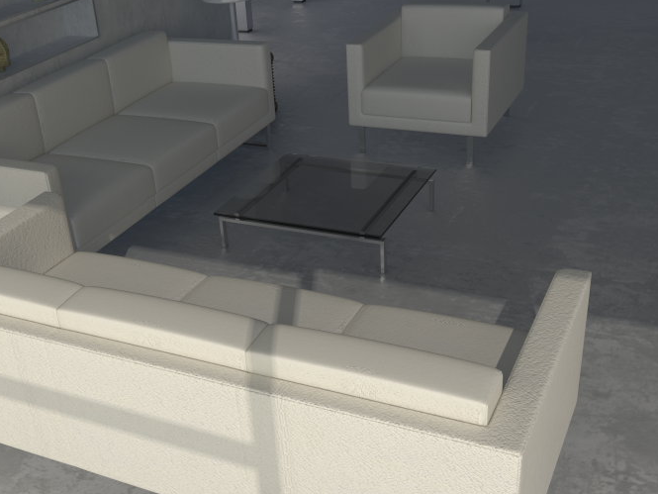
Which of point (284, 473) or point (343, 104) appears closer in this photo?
point (284, 473)

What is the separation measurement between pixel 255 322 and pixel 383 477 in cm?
48

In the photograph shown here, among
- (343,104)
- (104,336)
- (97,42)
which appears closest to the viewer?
(104,336)

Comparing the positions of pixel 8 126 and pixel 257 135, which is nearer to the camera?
pixel 8 126

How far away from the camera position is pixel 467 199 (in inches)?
167

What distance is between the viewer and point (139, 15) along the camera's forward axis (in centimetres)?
502

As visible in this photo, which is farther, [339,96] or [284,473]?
[339,96]

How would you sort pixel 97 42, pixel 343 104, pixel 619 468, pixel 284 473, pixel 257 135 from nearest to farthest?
1. pixel 284 473
2. pixel 619 468
3. pixel 97 42
4. pixel 257 135
5. pixel 343 104

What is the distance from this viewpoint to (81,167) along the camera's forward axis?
3.86 meters

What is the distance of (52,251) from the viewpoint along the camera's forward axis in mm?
3056

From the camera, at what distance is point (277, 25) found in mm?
7599

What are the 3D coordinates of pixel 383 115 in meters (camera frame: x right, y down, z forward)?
(0.28, -0.69, 4.68)

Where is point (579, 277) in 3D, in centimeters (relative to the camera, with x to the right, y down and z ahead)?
(66, 8, 237)

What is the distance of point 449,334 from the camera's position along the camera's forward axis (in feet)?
8.33

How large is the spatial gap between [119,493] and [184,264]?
1.43 meters

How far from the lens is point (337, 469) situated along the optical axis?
1.99 meters

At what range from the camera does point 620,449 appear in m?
2.64

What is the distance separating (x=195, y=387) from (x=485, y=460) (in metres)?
0.69

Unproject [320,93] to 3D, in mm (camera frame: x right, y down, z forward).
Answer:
(-62, -1007, 5844)

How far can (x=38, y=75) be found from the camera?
4.32m

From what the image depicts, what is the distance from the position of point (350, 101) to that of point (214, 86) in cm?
76

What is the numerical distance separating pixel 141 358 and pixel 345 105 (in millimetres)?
3705

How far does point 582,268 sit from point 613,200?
0.69 metres
